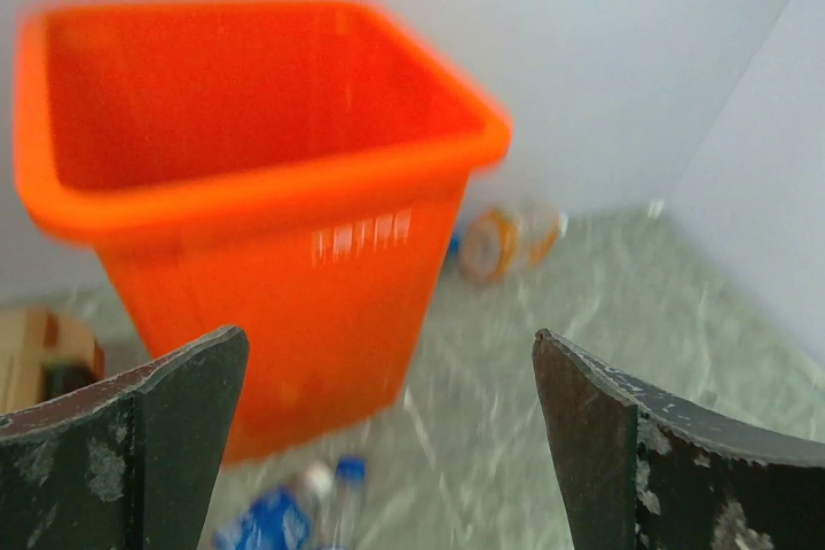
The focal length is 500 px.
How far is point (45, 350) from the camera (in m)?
0.370
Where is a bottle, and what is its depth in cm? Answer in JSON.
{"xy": [273, 526], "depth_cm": 44.1}
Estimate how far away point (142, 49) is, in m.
0.432
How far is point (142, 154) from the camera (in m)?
0.486
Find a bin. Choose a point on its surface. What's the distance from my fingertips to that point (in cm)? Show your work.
Where the fingertips would meet: at (388, 336), depth ~ 14.9 cm
Bin: at (253, 138), depth ~ 53.3 cm
Ahead = object depth - fingertip depth = 53.3 - 14.9 = 38.4 cm
Right of the fingertips ~ -16.1 cm
Down from the fingertips ~ -16.9 cm
Distance = sqrt(ahead**2 + right**2 + down**2) = sqrt(38.4**2 + (-16.1)**2 + (-16.9)**2) = 44.9 cm
